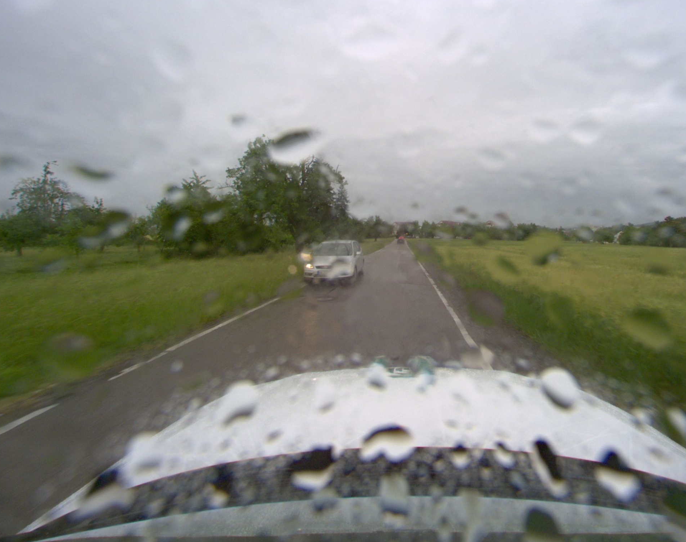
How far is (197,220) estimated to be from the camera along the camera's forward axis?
3304cm

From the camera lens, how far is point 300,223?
93.7ft

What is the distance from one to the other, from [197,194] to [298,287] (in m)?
32.6

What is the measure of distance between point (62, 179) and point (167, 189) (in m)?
9.56

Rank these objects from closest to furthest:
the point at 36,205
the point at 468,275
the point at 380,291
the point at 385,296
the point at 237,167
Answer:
the point at 385,296
the point at 380,291
the point at 468,275
the point at 237,167
the point at 36,205

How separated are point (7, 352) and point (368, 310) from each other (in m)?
5.38

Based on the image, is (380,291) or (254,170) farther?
(254,170)

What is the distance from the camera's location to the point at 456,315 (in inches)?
264

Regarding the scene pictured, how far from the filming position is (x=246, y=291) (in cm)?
928

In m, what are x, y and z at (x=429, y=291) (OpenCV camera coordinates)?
(2.50, 0.58, 9.83)

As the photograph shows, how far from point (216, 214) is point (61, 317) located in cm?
3230

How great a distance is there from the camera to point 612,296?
5.09 meters

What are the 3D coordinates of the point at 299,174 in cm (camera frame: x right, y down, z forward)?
(-300, -692, 2533)

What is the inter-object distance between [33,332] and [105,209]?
91.1 ft

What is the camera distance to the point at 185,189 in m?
38.8

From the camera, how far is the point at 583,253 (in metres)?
22.1

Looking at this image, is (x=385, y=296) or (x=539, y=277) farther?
(x=385, y=296)

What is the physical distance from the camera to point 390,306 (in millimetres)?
7649

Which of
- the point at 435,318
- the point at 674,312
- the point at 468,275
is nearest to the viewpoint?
the point at 674,312

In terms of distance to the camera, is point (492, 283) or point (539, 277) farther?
point (492, 283)

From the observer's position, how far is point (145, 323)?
704cm

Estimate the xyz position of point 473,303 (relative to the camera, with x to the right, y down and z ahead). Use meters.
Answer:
(2.99, 0.75, 7.70)

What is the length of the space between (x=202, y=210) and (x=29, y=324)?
104ft
